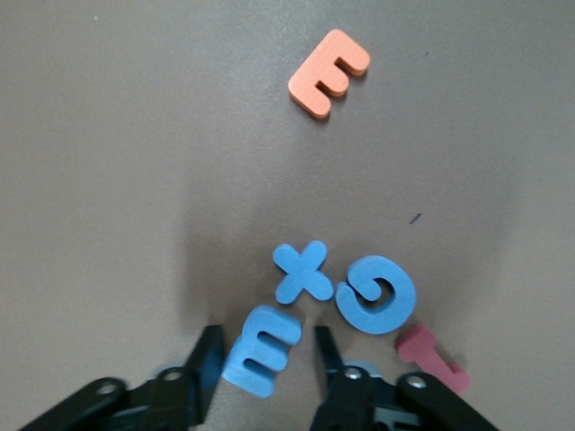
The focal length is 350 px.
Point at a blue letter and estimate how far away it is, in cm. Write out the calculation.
Location: (384, 319)
Endpoints: (349, 269), (403, 323)
Span in the image = sqrt((403 - 349)**2 + (323 - 269)**2) = 76 px
True span ~ 3.1 cm
Distance from the camera = focal length * true span / span in the image = 350 * 3.1 / 76 = 14.3 cm
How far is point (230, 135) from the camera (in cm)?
14.9
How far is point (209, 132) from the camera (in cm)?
14.9
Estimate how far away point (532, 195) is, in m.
0.144
